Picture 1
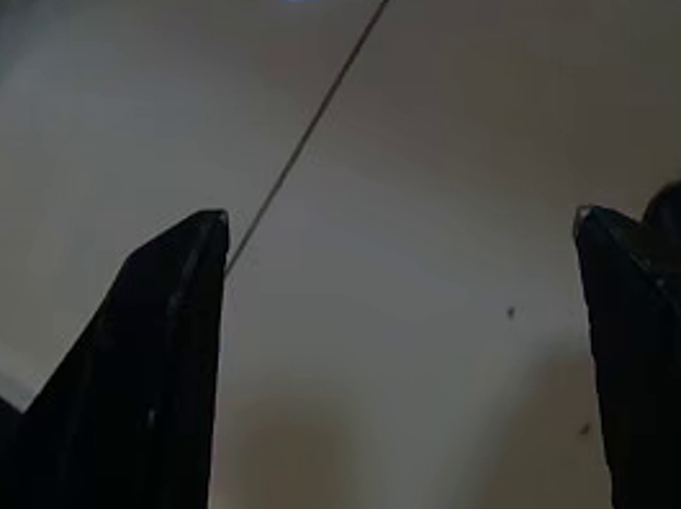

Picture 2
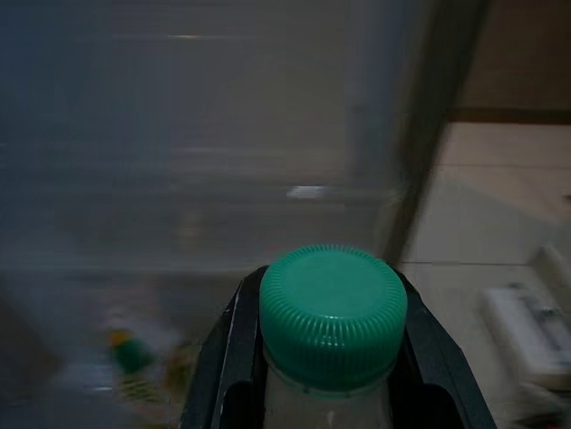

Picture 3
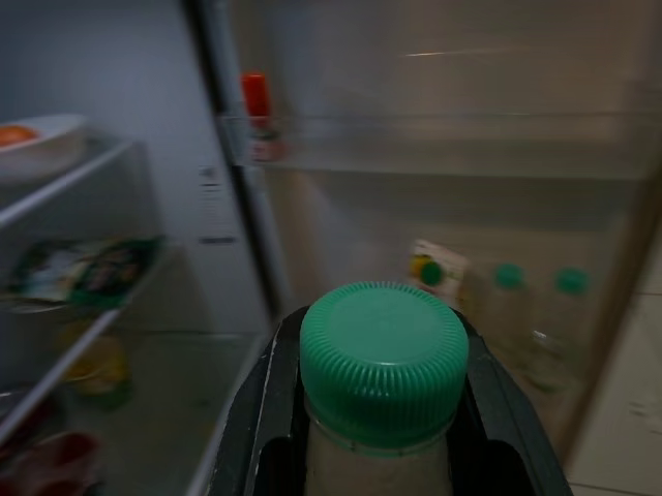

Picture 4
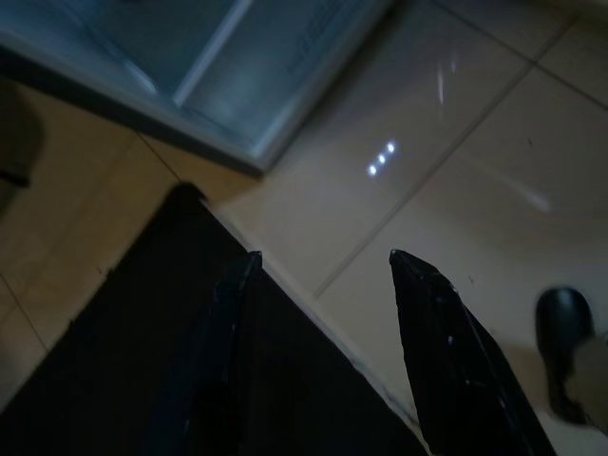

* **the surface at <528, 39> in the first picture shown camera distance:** 604 mm
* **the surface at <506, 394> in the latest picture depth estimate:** 66 mm
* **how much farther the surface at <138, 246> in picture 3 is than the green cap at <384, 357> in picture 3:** 544 mm
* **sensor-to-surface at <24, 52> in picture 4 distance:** 304 mm
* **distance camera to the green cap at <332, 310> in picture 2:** 64 mm
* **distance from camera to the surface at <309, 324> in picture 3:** 68 mm
